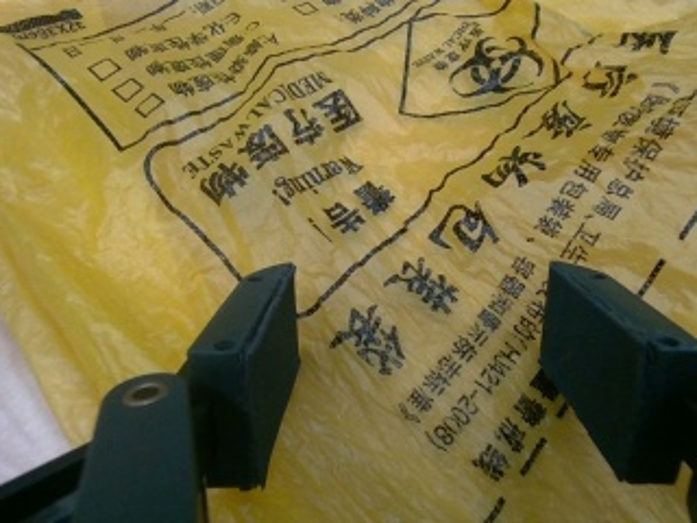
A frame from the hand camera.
Compare the depth of the point at 229,406 and the point at 484,96. Which is farther?
the point at 484,96

Compare the depth of the point at 297,142 and the point at 360,27. Which is farther?
the point at 360,27

how far away is the point at 284,66 from the camera in this shot
0.165 metres

What's the length of the vector from the point at 358,334 to the point at 360,27?
0.129 metres

How far from the camera would you say the point at 571,375 is?
0.084 metres

I'd like the distance from the camera to the point at 358,334.
0.097 metres

